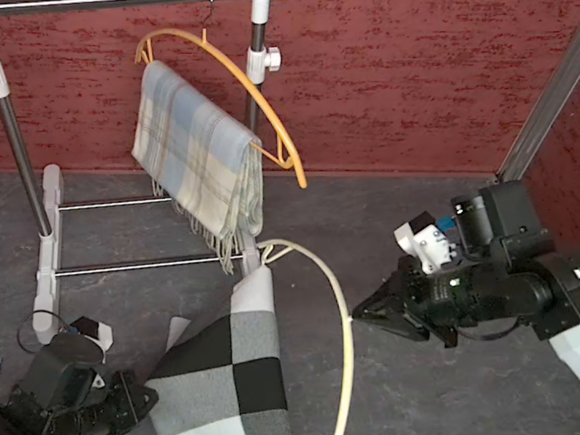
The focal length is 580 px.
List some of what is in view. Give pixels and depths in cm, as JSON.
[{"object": "white and steel clothes rack", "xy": [41, 191], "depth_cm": 115.5}]
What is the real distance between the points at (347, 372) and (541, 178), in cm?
75.9
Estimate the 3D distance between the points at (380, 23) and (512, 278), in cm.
63.3
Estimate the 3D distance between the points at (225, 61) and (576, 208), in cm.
73.0
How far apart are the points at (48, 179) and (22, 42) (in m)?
0.277
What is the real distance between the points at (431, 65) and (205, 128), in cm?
48.8
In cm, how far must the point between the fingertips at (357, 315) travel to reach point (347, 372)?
7.0
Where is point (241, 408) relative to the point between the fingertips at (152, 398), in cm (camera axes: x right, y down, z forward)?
11.4, 0.2, -3.3
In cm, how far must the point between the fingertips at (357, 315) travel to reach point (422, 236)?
11.9
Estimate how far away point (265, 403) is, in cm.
73.3
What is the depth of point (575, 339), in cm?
45.8
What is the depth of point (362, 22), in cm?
99.0
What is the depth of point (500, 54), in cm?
104.7
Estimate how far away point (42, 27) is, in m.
1.005
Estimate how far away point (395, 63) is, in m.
1.060
